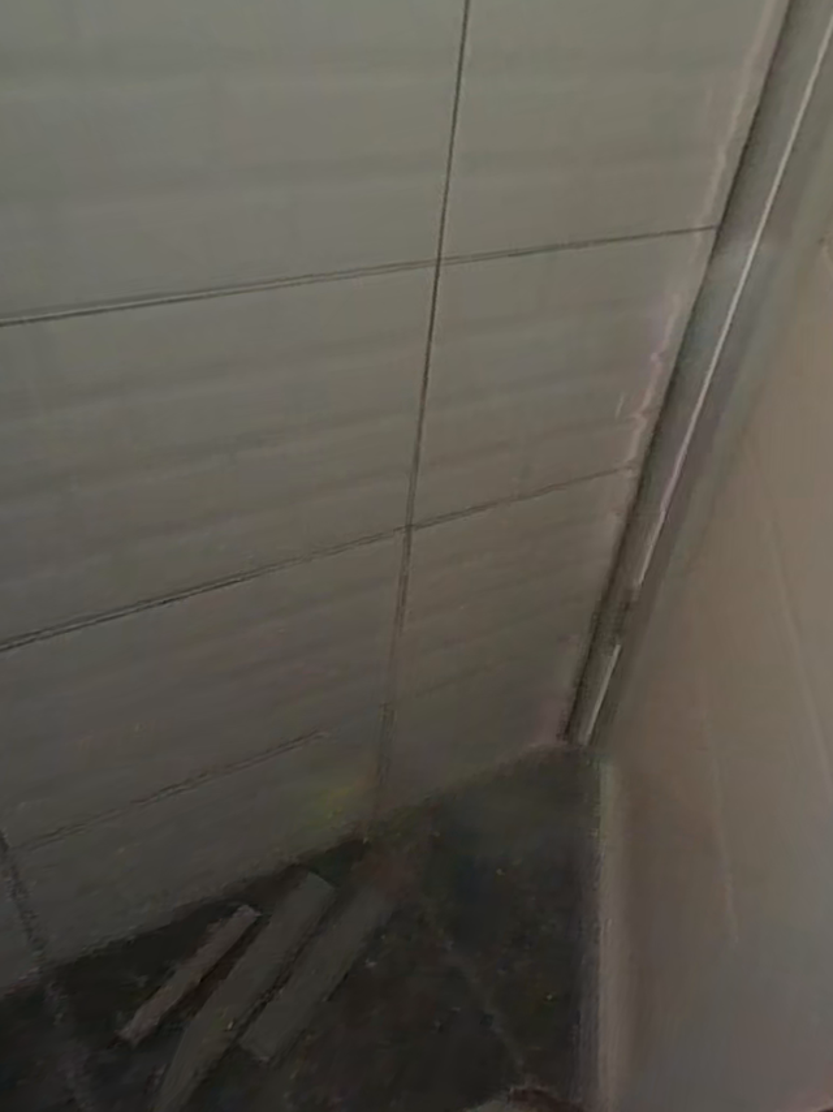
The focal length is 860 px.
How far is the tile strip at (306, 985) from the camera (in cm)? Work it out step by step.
Opposite edges: (377, 891), (254, 1058)
Physical span ≈ 21.1 cm
Span in pixels = √((377 - 254)² + (1058 - 891)²) = 207 px
Distance from the camera = focal length · physical span / span in pixels = 860 · 21.1 / 207 = 87.7 cm
